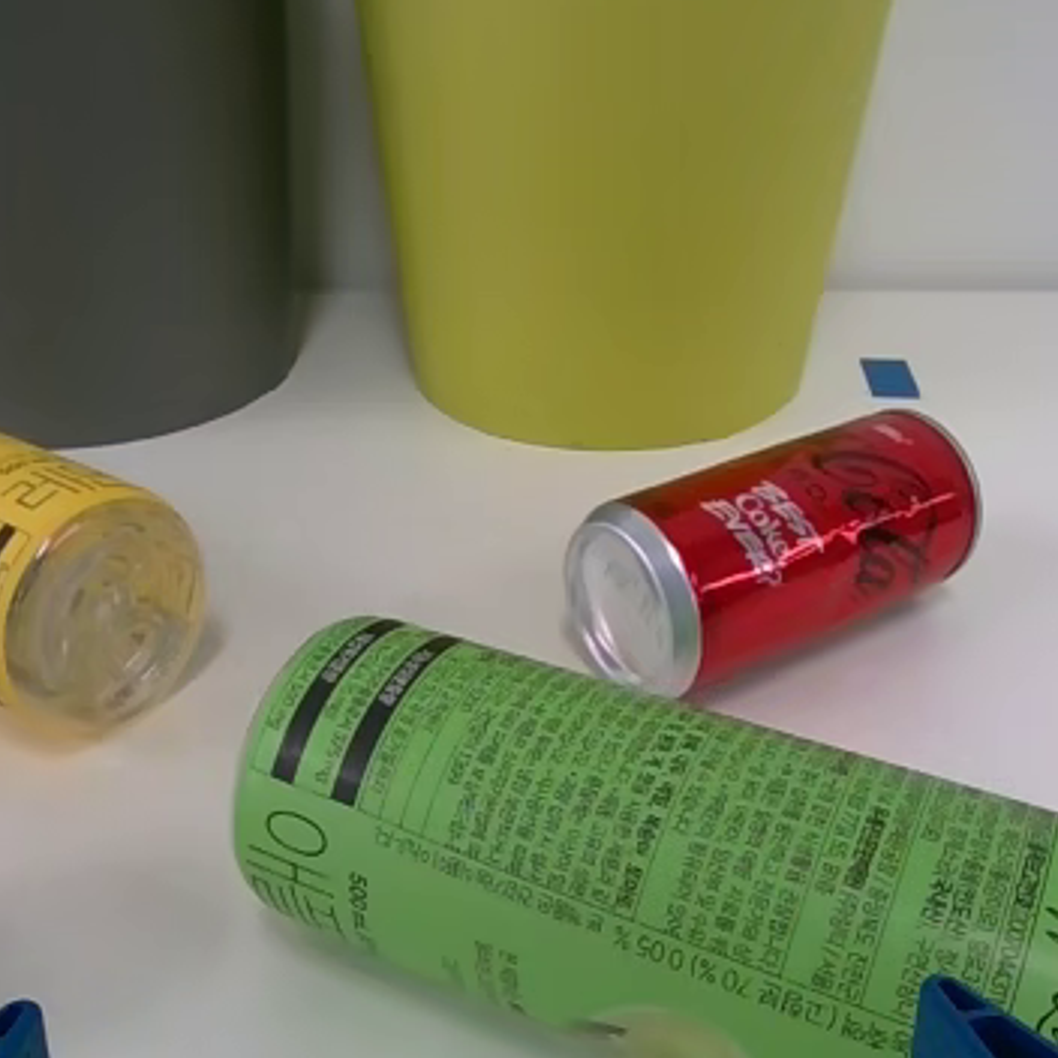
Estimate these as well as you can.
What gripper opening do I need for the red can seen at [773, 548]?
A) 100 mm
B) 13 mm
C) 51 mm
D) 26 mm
C
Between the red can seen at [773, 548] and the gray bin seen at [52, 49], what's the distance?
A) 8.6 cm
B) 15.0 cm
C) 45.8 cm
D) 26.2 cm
D
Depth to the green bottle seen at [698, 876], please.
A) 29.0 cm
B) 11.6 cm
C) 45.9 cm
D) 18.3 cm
D
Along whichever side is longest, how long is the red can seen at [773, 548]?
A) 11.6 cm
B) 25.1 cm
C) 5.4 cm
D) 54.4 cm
A
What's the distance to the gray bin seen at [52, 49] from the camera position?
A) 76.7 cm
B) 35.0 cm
B
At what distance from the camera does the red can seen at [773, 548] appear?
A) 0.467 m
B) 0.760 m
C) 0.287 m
C
